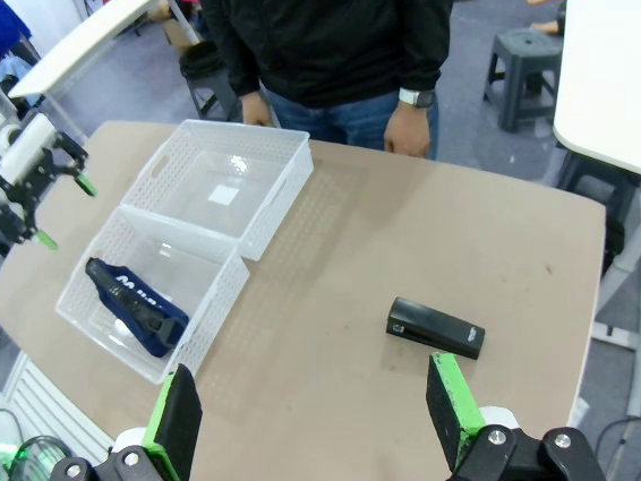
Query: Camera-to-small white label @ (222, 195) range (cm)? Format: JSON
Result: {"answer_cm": 68.2}
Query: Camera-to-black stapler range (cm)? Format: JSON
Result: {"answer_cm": 45.8}
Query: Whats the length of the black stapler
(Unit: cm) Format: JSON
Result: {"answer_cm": 11.2}
